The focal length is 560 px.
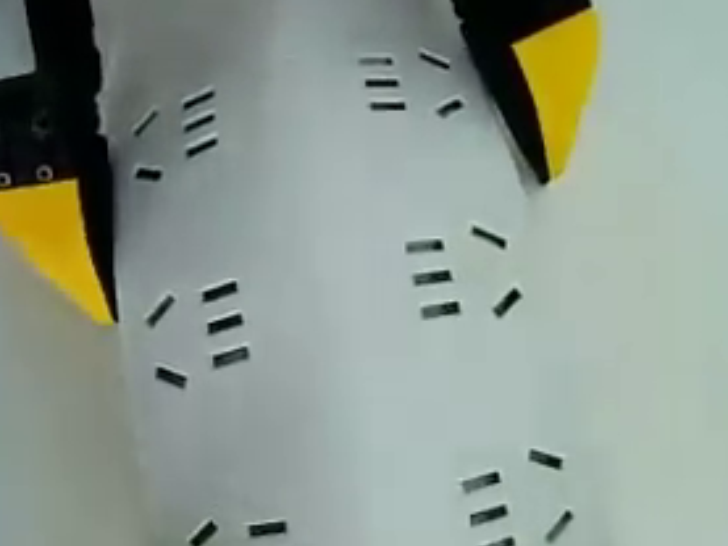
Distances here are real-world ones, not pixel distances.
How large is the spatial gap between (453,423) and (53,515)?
4.30 inches

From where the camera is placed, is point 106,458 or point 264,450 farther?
point 106,458

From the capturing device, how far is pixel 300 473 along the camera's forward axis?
9.3 centimetres

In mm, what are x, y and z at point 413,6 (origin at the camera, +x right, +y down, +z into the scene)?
(11, -66, 125)

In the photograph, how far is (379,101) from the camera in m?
0.117

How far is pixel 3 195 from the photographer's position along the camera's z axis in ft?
0.327

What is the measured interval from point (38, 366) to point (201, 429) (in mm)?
68

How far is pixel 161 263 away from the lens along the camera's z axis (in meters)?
0.111

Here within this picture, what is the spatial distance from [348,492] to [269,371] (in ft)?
0.086

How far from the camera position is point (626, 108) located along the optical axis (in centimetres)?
14.9

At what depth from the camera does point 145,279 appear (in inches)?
4.37

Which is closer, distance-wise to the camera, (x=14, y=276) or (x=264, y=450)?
(x=264, y=450)

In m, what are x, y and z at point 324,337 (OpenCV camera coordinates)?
(-0.007, 0.012, 0.100)

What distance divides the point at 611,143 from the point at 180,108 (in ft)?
0.377

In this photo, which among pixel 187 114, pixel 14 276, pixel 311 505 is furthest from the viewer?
pixel 14 276

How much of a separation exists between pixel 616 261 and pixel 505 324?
52mm

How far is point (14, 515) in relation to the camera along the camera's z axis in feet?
0.399

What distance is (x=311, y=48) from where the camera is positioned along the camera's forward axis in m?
0.119

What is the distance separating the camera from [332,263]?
10.4 cm

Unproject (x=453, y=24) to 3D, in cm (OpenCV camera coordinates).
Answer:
(2.1, -6.2, 12.6)

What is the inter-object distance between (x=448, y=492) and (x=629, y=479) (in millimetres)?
60

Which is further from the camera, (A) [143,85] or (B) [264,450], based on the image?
(A) [143,85]

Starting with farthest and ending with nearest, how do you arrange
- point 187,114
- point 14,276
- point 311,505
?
point 14,276 > point 187,114 > point 311,505
